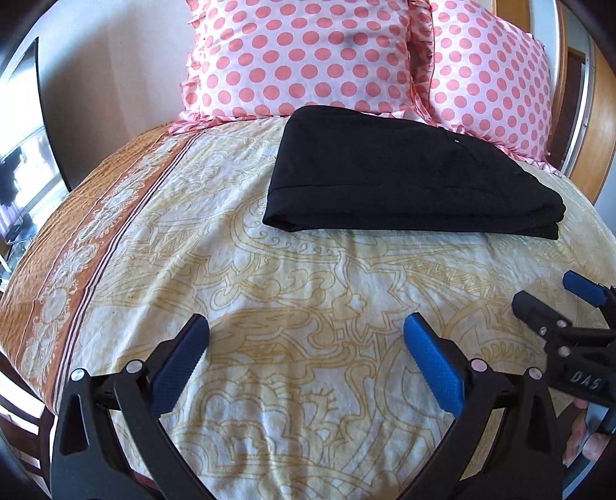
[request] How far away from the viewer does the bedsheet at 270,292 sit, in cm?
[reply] 12.4
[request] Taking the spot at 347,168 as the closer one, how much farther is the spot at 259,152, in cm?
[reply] 7.7
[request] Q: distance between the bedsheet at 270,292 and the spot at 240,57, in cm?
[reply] 41.2
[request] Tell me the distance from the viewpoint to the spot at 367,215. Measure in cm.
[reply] 15.7
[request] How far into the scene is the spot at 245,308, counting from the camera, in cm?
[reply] 11.6
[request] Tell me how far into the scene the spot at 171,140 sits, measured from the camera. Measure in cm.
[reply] 32.5
